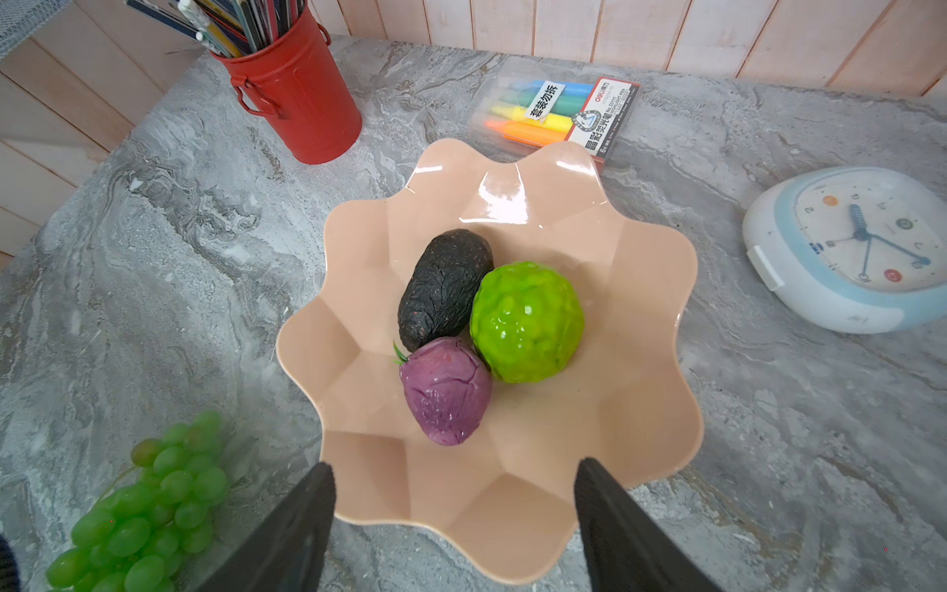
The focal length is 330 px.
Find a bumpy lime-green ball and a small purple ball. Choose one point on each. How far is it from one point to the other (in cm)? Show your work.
Bumpy lime-green ball: pixel (528, 319), depth ~ 17.8 cm
Small purple ball: pixel (445, 377), depth ~ 18.5 cm
Offset across the image ~ 5.4 cm
Depth offset = 18.5 - 17.8 = 0.7 cm
Total distance = sqrt(offset across the image**2 + depth offset**2) = sqrt(5.4**2 + 0.7**2) = 5.4 cm
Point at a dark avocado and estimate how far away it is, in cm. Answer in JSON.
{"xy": [455, 262], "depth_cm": 22.1}
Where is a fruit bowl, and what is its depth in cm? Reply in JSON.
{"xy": [488, 490], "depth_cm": 18.9}
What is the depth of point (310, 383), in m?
0.214
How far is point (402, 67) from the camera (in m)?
0.415
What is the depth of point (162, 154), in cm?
45.0
